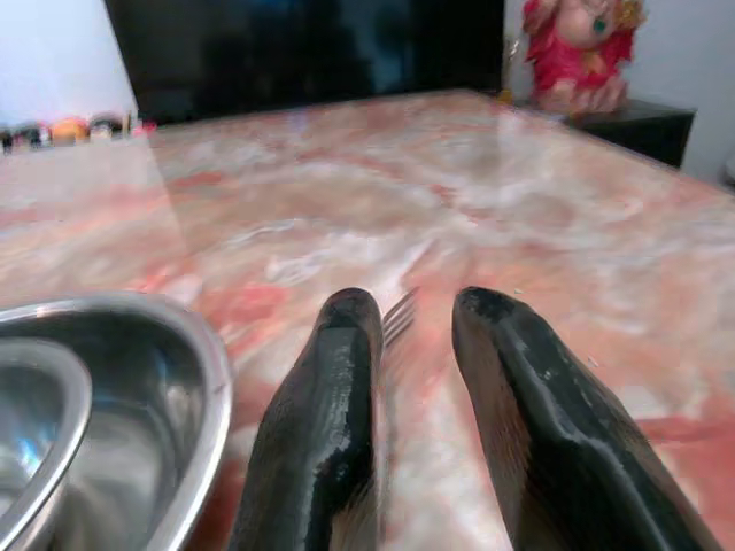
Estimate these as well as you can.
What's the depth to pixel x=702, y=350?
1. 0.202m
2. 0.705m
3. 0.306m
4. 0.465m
1.
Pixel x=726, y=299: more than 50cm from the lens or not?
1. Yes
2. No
2.
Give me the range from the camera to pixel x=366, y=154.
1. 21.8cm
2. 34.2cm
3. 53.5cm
3.
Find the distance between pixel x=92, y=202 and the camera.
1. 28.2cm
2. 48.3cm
2.
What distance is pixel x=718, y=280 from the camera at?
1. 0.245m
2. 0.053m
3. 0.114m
1.
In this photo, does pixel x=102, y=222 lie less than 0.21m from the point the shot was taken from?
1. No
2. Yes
1.
